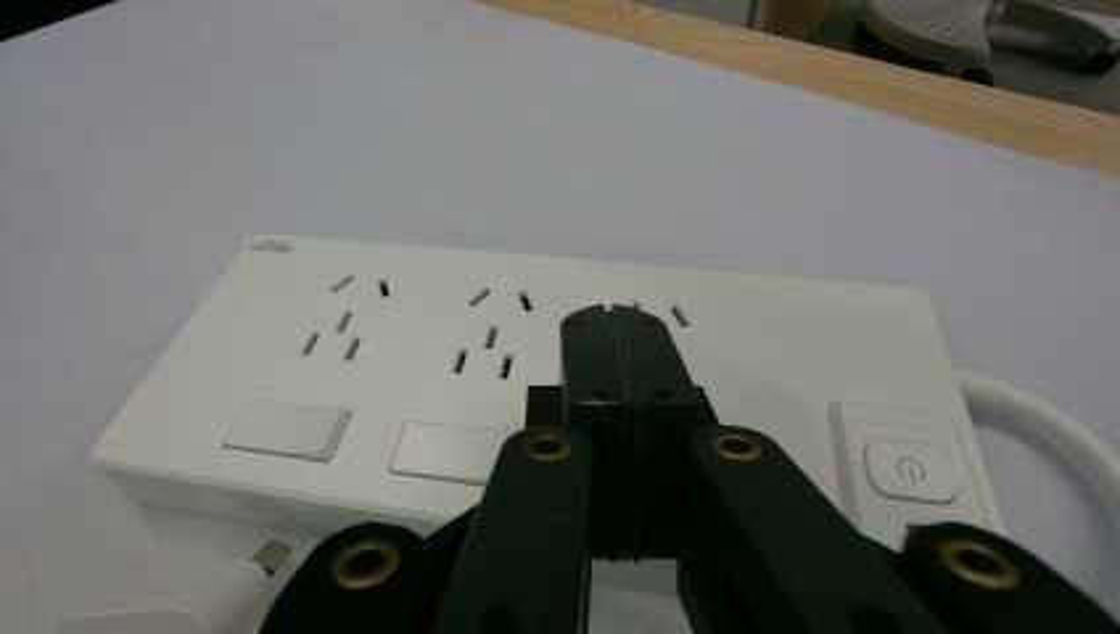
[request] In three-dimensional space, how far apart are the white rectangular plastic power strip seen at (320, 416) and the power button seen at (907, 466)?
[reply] about 5.4 inches
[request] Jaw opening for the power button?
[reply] about 0.7 inches
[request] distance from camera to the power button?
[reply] about 4.9 inches
